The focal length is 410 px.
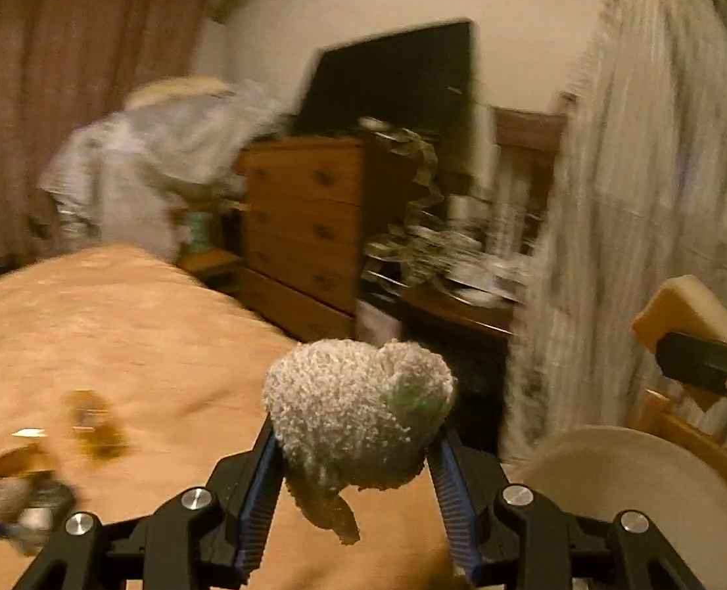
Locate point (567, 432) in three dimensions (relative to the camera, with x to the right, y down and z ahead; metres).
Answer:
(0.196, 0.129, 0.334)

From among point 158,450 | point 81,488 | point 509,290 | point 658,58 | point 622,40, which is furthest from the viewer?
point 509,290

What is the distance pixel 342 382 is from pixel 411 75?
58.88 inches

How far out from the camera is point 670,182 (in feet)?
1.754

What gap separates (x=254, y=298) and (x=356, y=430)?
1.833m

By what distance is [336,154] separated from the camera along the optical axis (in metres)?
1.238

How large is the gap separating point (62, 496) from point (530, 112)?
1441 mm

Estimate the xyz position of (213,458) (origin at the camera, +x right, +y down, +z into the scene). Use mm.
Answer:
(-143, 154, 341)

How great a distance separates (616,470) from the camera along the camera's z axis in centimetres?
33.6

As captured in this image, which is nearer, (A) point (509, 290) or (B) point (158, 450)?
(B) point (158, 450)

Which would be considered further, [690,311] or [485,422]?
[485,422]

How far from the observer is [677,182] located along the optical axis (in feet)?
1.727

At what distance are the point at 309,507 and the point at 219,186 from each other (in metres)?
2.033

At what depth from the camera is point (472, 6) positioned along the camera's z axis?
1.165 meters

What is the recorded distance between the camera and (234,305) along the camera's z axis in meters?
0.698

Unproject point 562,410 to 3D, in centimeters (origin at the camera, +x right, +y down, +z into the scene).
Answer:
(38.2, 21.7, 68.2)

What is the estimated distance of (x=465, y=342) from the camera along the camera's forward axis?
93.4 centimetres

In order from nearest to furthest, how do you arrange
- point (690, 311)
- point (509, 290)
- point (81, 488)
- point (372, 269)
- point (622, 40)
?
point (690, 311) < point (81, 488) < point (622, 40) < point (509, 290) < point (372, 269)

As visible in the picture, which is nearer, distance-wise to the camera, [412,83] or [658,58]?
[658,58]

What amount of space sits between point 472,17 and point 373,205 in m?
0.833

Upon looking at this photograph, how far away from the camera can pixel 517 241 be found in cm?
110.1

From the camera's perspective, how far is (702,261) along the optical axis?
51.1 cm

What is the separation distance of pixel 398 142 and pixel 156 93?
1704 mm
